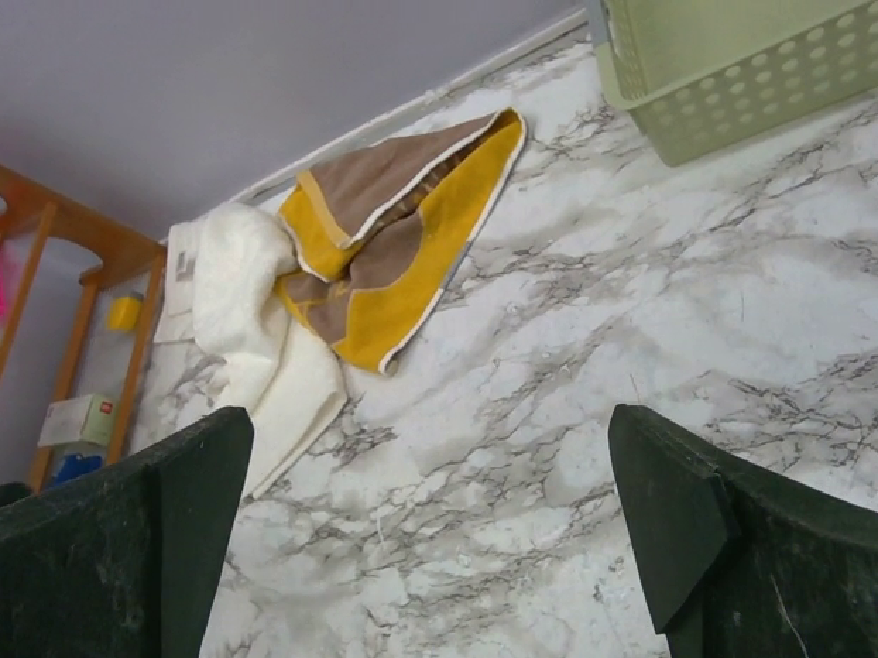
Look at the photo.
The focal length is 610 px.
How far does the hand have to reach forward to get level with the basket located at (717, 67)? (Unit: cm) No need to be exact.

about 27 centimetres

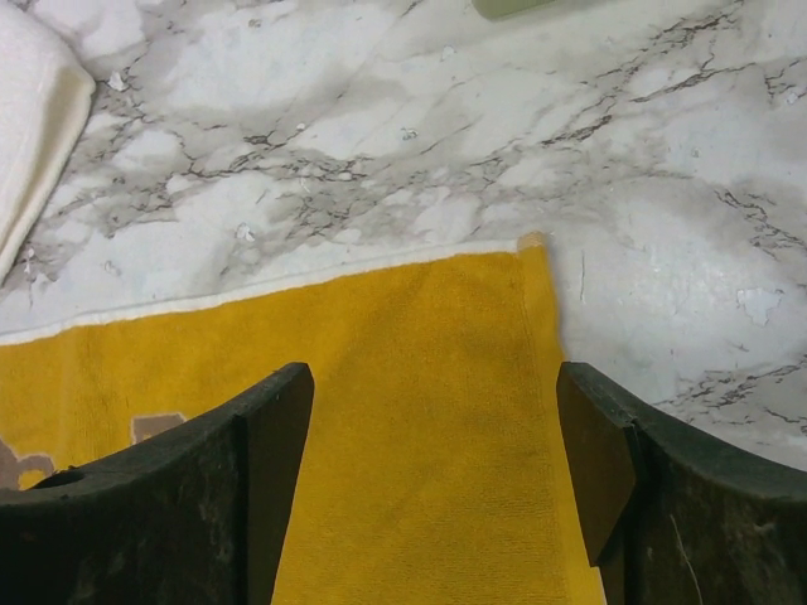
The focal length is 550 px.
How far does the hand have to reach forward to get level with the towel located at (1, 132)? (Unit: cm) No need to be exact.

about 19 centimetres

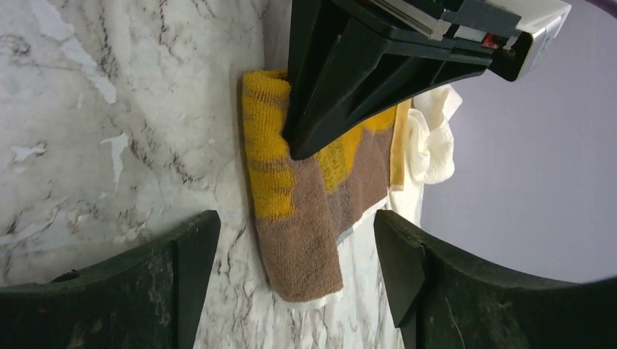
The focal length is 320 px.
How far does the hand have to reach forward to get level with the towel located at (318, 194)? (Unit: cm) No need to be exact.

about 3 centimetres

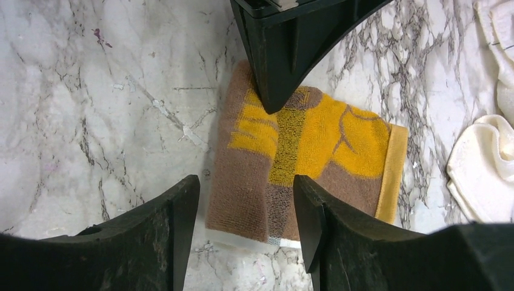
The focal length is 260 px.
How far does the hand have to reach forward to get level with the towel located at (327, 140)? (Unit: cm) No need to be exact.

about 7 centimetres

